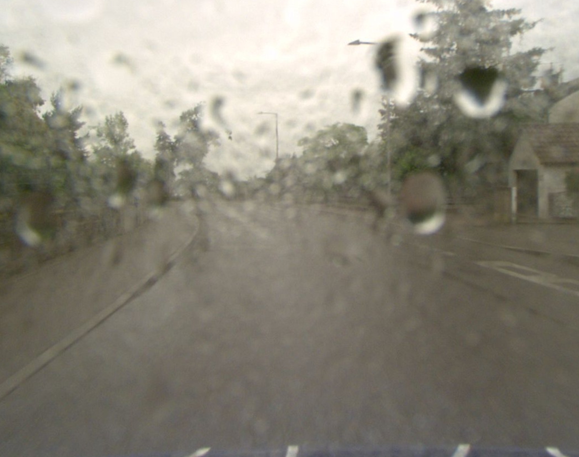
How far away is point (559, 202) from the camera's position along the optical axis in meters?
20.7

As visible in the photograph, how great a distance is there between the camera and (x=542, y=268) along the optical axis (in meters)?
9.66

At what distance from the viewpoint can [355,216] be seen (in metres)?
25.4

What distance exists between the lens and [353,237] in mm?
16339

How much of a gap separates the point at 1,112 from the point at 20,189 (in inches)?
458

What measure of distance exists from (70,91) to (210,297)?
5044 centimetres

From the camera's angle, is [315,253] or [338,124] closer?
[315,253]

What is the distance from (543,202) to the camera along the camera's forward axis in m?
20.9

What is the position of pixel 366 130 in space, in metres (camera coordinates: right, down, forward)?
(7.44, -9.57, 48.32)

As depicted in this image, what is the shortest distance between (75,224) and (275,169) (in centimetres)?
4451

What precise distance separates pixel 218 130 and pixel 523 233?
5502 centimetres

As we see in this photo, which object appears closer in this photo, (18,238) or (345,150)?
(18,238)

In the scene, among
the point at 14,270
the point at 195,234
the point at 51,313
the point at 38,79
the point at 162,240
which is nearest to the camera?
the point at 51,313

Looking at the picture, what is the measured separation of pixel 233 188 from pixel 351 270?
5186cm

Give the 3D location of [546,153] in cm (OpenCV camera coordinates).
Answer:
(1072, -317, 2078)

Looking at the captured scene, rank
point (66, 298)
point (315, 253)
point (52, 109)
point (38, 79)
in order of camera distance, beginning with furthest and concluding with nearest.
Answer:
point (38, 79), point (52, 109), point (315, 253), point (66, 298)

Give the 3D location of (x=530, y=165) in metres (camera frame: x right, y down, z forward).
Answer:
(10.57, -2.79, 21.84)

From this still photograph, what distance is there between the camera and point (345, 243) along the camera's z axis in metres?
15.0

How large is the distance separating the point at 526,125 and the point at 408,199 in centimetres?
647

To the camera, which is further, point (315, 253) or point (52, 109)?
point (52, 109)

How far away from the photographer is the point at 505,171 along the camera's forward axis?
2916 cm

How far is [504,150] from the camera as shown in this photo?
2899 centimetres

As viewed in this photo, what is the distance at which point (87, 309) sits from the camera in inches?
287
